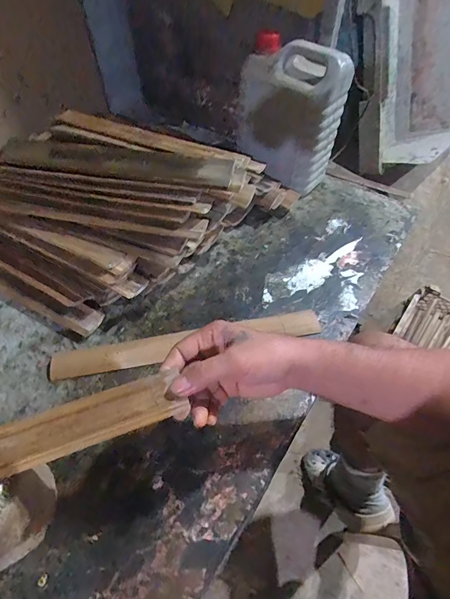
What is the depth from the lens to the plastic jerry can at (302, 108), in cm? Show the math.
Edges: (306, 40), (268, 175)
Physical size across the view ≈ 25.8 cm
Size in pixels = √((306 − 268)² + (175 − 40)²) = 140 px
Focal length ≈ 350 px
Depth = focal length × physical size / size in pixels = 350 × 25.8 / 140 = 64.5 cm
